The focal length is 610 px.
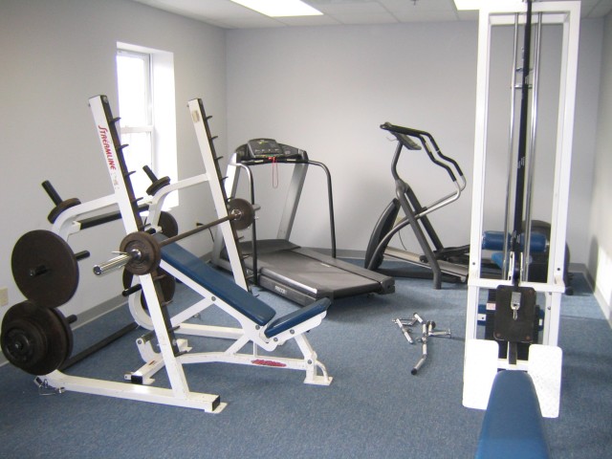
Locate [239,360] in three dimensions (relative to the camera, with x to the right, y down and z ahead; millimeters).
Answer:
(-398, 787, 3641)

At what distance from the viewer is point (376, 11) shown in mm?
5320

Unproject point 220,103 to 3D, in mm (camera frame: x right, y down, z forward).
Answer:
(-918, -1349, 6527)

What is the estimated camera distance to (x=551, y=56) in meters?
5.73

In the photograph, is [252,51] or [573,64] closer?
[573,64]

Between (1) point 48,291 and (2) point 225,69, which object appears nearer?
(1) point 48,291

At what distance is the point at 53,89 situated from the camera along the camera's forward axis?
403 cm

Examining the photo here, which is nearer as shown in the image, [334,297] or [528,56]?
[528,56]

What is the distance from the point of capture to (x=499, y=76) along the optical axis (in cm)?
589

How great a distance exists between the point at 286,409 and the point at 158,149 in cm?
336

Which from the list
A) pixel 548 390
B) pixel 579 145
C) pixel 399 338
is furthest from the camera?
pixel 579 145

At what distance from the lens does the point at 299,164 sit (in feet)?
19.7

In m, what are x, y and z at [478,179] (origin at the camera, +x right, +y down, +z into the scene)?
(0.86, -0.25, 3.02)

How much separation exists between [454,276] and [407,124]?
5.59 ft

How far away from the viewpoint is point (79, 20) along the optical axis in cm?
423

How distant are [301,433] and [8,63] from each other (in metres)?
2.73

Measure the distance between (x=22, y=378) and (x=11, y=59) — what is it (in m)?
1.88

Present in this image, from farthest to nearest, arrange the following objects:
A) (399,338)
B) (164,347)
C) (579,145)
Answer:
1. (579,145)
2. (399,338)
3. (164,347)

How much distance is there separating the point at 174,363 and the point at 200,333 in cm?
100

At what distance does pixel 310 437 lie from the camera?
2889mm

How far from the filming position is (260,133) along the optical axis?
6637 millimetres

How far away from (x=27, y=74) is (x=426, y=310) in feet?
10.8

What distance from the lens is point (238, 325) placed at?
4.43 metres
